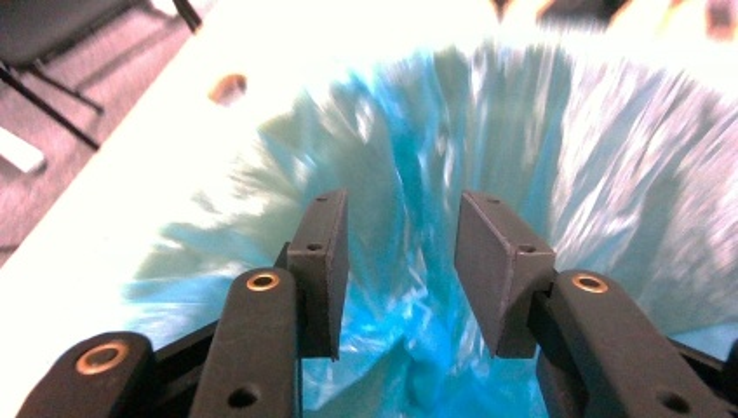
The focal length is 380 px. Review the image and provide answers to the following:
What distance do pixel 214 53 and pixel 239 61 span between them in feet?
0.125

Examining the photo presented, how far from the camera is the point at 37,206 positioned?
118.7 cm

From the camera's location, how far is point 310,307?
8.4 centimetres

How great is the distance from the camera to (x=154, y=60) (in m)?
1.342

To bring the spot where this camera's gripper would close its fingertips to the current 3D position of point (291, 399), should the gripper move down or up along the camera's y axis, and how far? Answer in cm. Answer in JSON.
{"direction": "down", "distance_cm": 1.8}

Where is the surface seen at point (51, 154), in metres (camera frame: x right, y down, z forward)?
(-1.075, -0.188, 1.268)

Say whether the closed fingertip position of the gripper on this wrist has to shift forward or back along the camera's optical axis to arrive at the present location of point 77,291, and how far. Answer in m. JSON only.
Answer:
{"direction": "forward", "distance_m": 0.219}

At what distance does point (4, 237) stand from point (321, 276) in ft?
5.090

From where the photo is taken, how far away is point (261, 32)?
43.0 cm

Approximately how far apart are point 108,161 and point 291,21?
24.8 centimetres

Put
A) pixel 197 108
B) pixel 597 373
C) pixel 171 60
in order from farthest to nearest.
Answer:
1. pixel 171 60
2. pixel 197 108
3. pixel 597 373

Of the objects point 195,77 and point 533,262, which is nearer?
point 533,262

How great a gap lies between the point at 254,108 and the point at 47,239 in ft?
0.772

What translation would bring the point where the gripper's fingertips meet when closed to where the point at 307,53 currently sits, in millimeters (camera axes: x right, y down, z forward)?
(-76, -175, 291)

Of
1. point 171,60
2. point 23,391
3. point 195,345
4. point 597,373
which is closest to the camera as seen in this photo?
point 597,373

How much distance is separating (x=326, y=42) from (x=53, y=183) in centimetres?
127.0

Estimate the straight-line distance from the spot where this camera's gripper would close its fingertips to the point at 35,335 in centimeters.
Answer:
37.6

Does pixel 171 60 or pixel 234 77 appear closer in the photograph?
pixel 234 77

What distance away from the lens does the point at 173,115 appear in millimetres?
400

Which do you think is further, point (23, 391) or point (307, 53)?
point (307, 53)

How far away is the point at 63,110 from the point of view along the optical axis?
51.73 inches

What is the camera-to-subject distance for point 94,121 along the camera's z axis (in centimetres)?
127.1

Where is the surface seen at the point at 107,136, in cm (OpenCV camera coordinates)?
(-86.0, -23.9, 123.1)

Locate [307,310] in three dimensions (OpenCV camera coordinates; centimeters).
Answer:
(-1.4, 2.2, 8.4)

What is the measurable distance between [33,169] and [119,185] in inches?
48.63

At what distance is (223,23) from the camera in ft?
1.469

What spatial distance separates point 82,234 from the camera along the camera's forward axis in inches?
14.07
